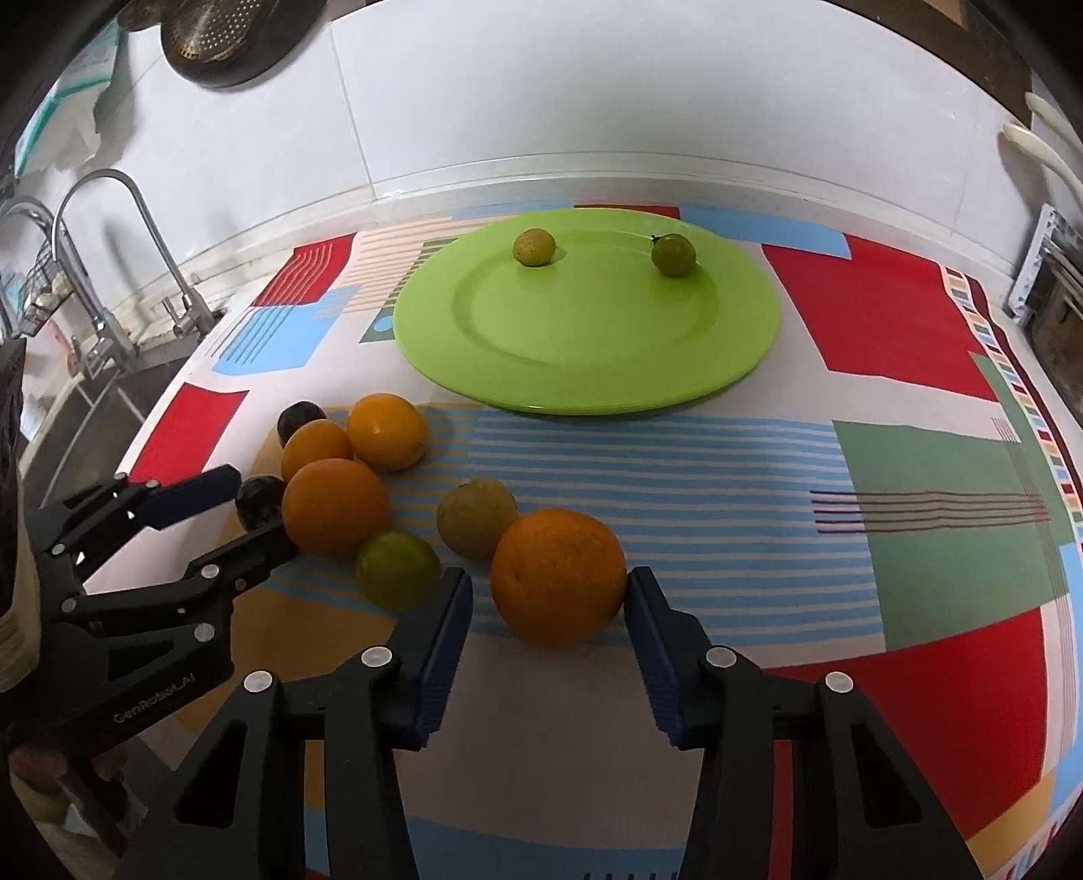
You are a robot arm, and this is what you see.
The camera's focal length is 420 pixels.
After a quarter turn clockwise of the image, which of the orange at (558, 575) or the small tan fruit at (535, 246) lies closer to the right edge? The small tan fruit
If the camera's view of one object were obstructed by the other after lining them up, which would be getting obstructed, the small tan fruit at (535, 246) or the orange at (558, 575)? The small tan fruit
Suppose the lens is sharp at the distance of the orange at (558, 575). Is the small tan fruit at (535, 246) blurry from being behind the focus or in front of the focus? Behind the focus
